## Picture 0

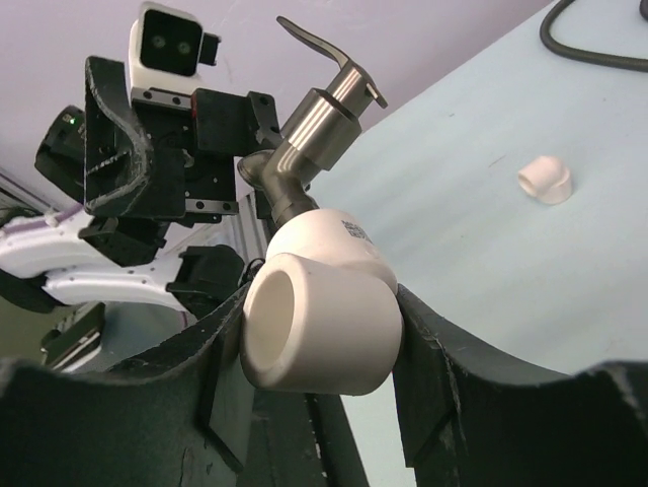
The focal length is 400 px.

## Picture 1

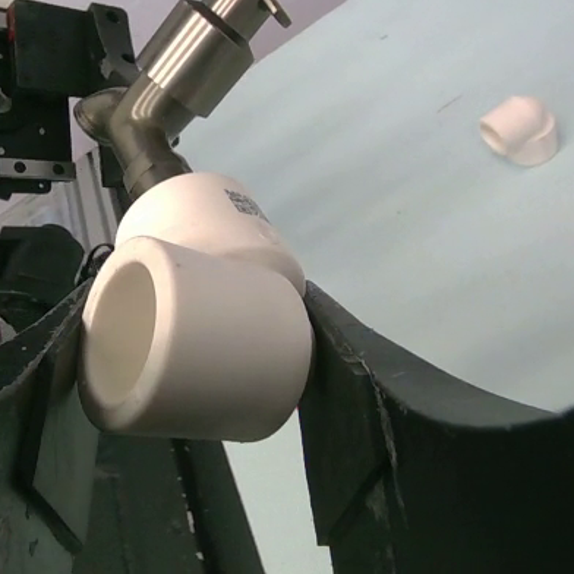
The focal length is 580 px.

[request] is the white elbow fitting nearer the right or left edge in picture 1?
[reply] right
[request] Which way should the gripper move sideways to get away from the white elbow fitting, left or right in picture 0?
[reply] left
